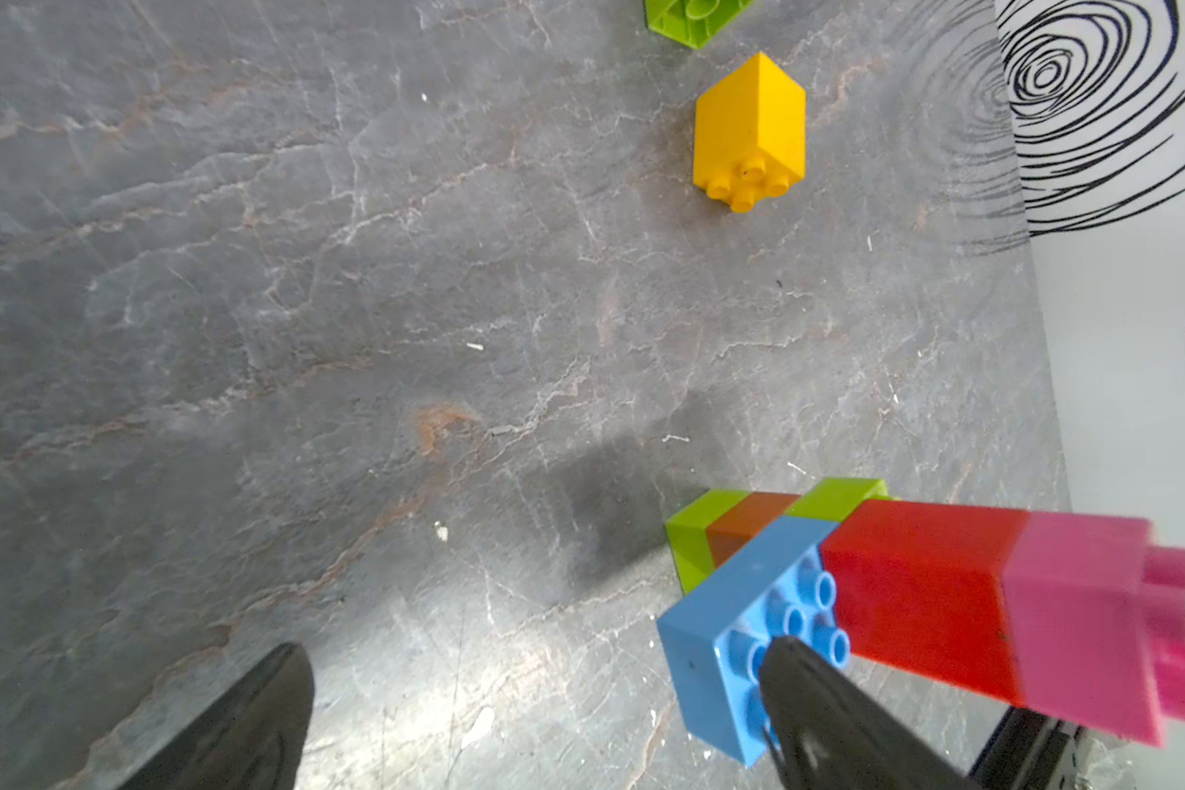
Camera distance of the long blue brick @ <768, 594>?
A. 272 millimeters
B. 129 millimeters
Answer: B
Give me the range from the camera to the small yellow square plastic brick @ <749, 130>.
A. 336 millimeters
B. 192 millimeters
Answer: B
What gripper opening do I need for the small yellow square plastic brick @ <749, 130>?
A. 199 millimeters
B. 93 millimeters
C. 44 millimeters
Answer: C
